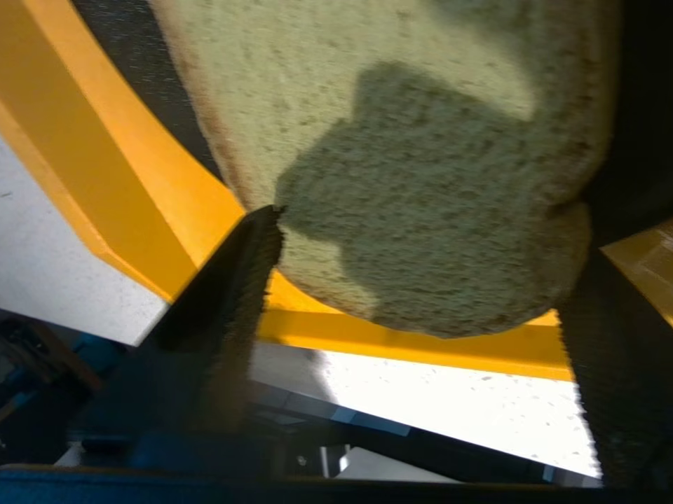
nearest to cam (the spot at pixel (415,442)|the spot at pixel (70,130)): the spot at pixel (70,130)
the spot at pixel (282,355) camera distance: 25.3 centimeters
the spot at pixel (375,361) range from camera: 21.0 centimeters
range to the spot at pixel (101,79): 19.4 centimeters
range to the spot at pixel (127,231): 22.6 centimeters
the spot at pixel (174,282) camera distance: 23.9 centimeters
